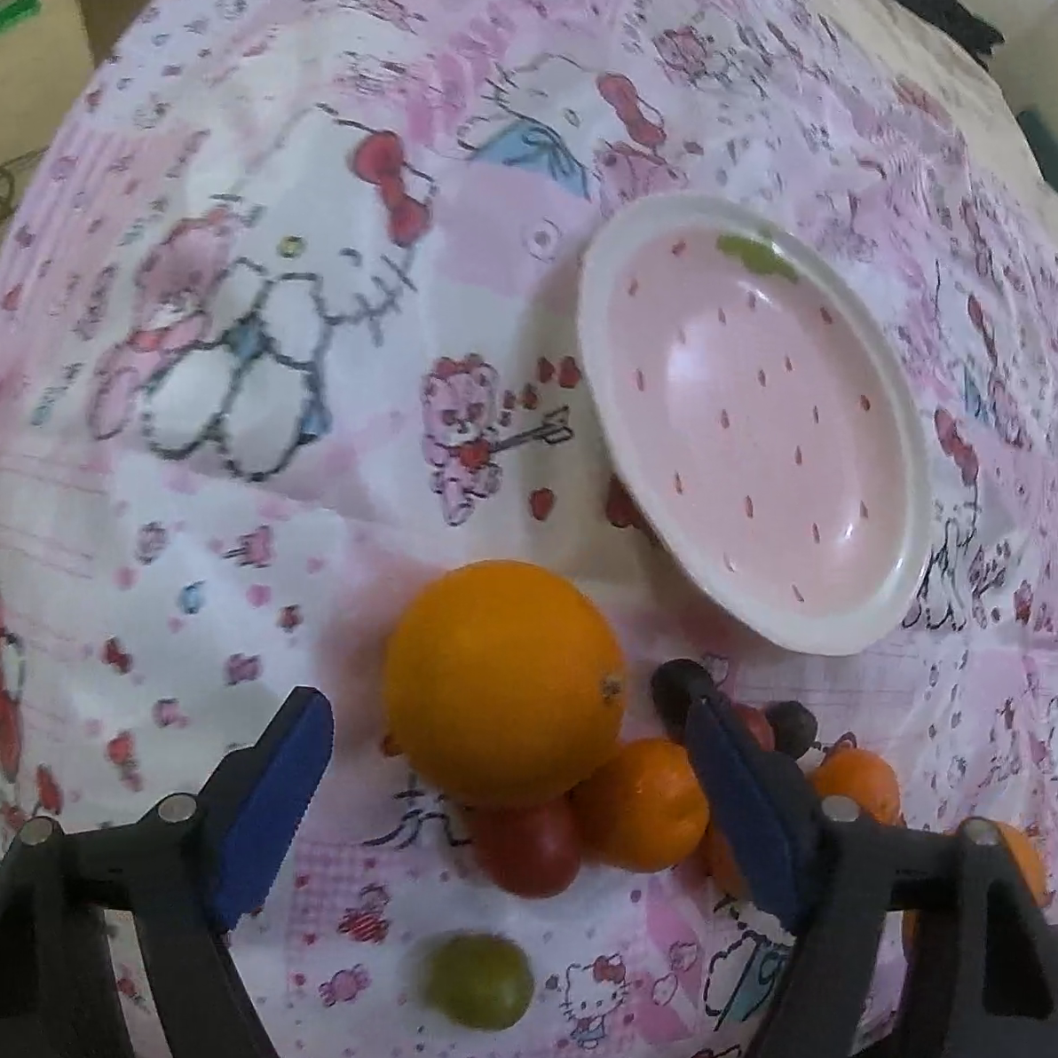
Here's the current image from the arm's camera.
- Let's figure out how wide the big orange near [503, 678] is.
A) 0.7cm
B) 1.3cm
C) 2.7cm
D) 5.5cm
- D)
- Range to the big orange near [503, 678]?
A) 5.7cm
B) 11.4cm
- B)
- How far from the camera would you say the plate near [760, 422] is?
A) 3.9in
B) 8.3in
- B)
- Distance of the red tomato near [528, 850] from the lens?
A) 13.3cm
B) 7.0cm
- A)
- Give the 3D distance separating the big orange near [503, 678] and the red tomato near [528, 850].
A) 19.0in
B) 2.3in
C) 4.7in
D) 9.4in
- B)
